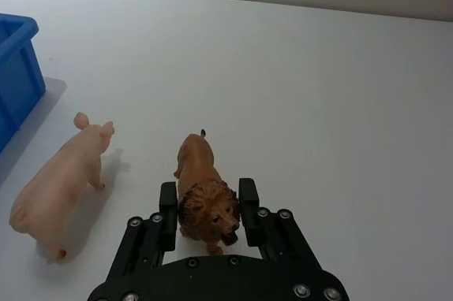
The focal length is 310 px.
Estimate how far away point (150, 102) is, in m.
0.30
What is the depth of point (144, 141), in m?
0.27
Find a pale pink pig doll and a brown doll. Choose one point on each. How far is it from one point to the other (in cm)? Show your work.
Pale pink pig doll: pixel (43, 206), depth: about 16.9 cm
Brown doll: pixel (208, 213), depth: about 15.2 cm
Gap in the image plane: about 9.0 cm
Depth gap = 16.9 - 15.2 = 1.7 cm
Straight-line distance = sqrt(gap in the image plane^2 + depth gap^2) = sqrt(9.0^2 + 1.7^2) = 9.2 cm
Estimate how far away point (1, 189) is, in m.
0.22
